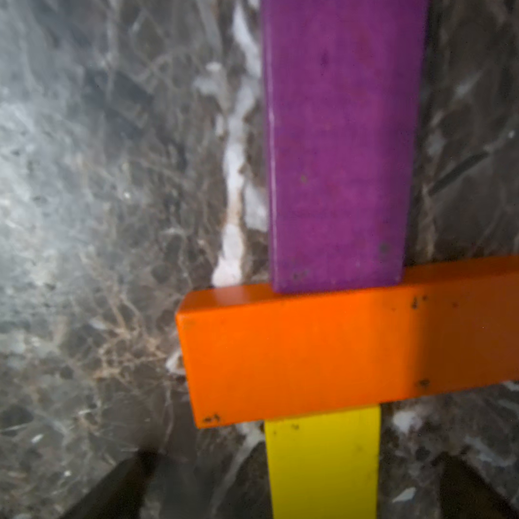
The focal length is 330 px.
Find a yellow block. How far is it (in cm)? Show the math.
Pixel: (322, 489)
Edge pixels: (270, 488), (377, 488)
Apparent size = 377 - 270 = 107 px
True size ≈ 3.0 cm
Depth = focal length * true size / apparent size = 330 * 3.0 / 107 = 9.3 cm
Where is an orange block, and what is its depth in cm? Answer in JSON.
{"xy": [368, 338], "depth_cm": 7.5}
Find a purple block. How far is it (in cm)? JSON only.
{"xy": [338, 142], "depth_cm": 6.2}
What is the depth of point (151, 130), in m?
0.070
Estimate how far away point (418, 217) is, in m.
0.083
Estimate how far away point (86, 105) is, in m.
0.067
